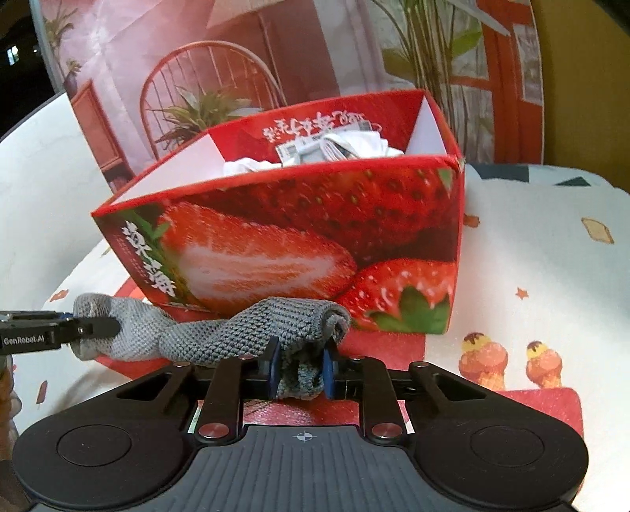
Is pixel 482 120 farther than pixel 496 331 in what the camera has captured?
Yes

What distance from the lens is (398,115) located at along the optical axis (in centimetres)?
28.1

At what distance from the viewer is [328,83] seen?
453 mm

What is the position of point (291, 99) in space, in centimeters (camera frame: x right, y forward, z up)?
(-2.0, 49.6, 33.5)

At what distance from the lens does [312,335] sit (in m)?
0.123

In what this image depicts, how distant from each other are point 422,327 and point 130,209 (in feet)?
0.763

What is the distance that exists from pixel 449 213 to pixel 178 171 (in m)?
0.313

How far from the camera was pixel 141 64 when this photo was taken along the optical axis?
48.9 cm

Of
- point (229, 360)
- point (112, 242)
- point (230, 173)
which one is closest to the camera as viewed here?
point (229, 360)

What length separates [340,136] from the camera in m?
0.226

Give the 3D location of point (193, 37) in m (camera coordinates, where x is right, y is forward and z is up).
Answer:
(-0.225, 0.430, 0.490)

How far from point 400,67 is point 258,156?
0.297 metres

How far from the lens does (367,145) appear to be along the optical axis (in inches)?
8.83

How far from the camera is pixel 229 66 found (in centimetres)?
46.9

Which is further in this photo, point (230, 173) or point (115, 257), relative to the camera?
point (115, 257)

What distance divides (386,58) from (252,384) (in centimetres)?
52.4

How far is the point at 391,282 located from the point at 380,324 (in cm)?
4.3

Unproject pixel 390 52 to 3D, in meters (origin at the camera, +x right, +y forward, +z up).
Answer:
(0.149, 0.377, 0.373)

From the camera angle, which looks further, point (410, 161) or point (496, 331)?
point (496, 331)

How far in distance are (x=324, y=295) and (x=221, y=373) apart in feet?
0.389

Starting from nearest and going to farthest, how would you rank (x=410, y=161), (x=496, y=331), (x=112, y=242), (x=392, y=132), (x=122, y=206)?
(x=410, y=161)
(x=496, y=331)
(x=122, y=206)
(x=112, y=242)
(x=392, y=132)

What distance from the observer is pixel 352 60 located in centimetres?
40.8

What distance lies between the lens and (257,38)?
0.414 m
